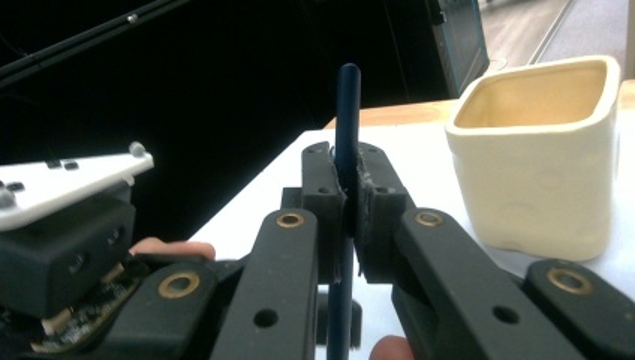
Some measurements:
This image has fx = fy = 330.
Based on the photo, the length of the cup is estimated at 13.1 cm.
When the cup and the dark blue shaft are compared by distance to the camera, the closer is the dark blue shaft.
